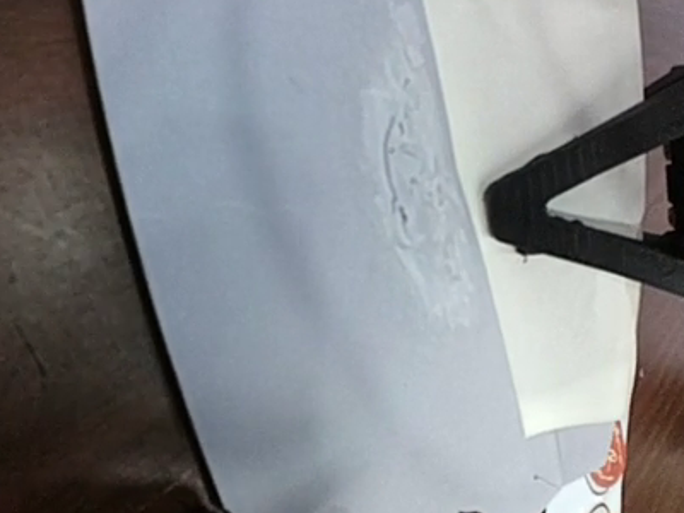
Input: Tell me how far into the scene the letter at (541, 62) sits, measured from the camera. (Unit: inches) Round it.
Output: roughly 6 inches
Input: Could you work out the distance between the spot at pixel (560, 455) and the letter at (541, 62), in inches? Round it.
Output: roughly 5 inches
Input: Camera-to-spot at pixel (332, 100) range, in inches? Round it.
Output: roughly 5 inches
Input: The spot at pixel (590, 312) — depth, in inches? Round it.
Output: roughly 6 inches
